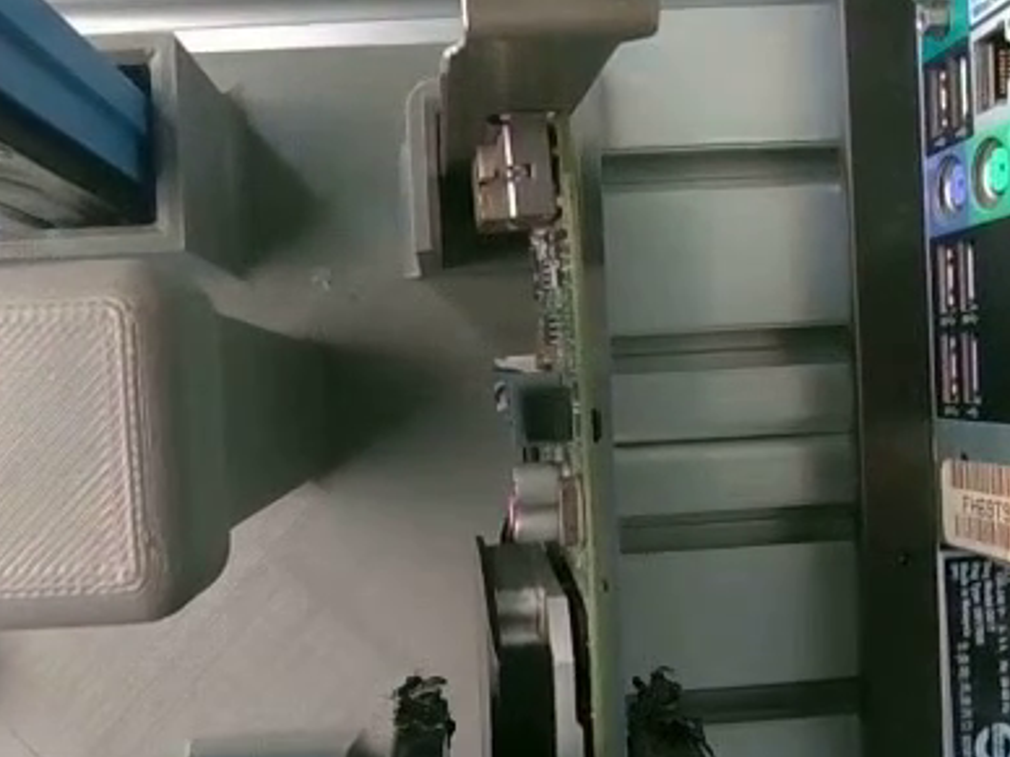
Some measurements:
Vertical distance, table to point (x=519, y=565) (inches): 2.7
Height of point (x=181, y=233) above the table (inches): 1.6
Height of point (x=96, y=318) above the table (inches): 5.6
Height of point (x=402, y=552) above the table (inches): 0.0
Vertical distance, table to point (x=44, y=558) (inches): 5.6
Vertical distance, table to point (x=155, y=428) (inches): 5.5
